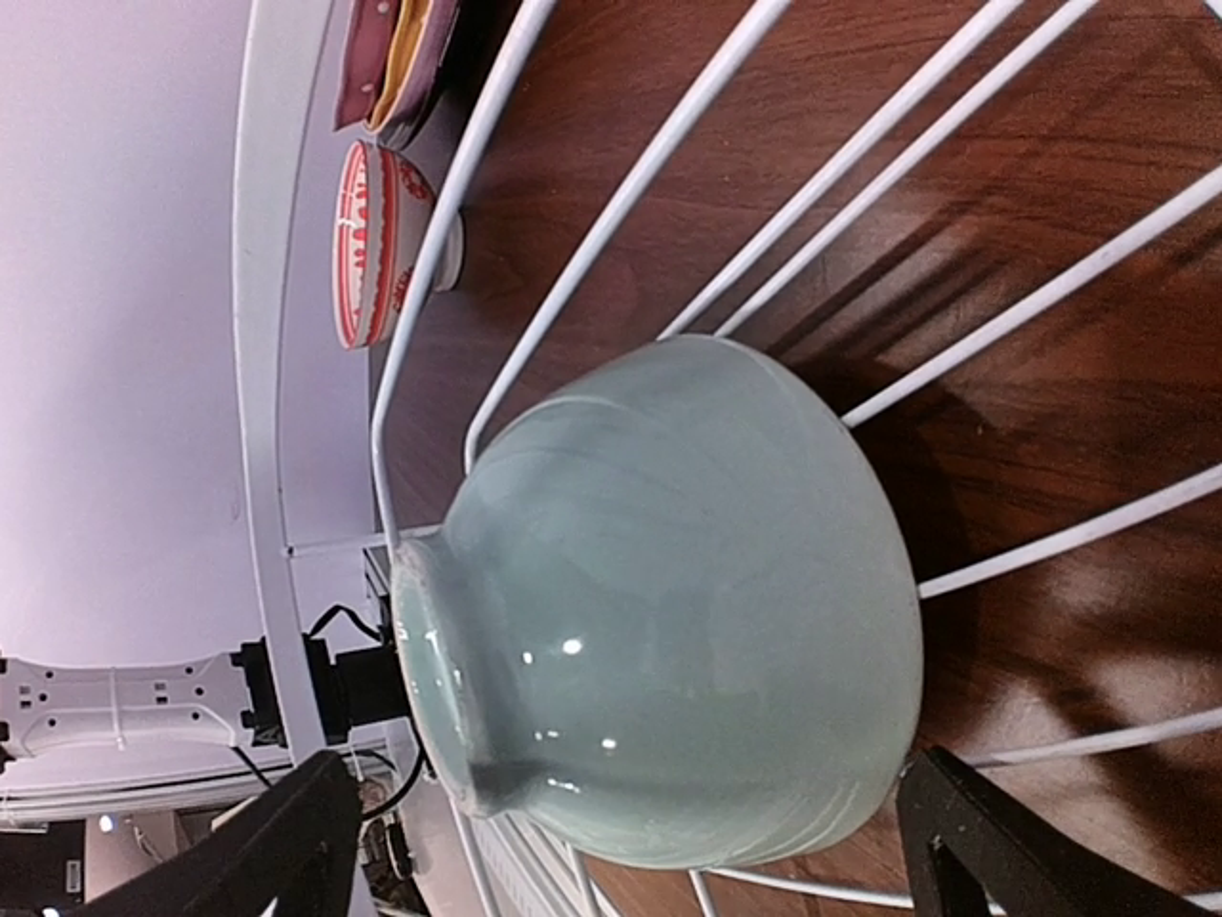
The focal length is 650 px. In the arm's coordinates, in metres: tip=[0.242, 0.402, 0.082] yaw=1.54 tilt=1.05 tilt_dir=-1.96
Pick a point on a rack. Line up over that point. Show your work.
Rack: at (277, 85)
Going straight down, the gripper lands at: (630, 801)
Gap right in the image ≈ -0.015 m
Gap up in the image ≈ 0.109 m
Image right, in the arm's axes = (cos(yaw), sin(yaw)) = (cos(1.54), sin(1.54)) = (0.031, 1.000)
Image up, in the arm's axes = (-sin(yaw), cos(yaw)) = (-1.000, 0.031)
Move = gap right × image right + gap up × image up = -0.015 × (0.031, 1.000) + 0.109 × (-1.000, 0.031) = (-0.109, -0.012) m
New position = tip + move = (0.242, 0.402) + (-0.109, -0.012) = (0.133, 0.390) m
Length of the move = √((-0.109)² + (-0.012)²) = 0.110 m
Lined up before the move (within 0.02 m)? 0.110 ≥ 0.02, so no
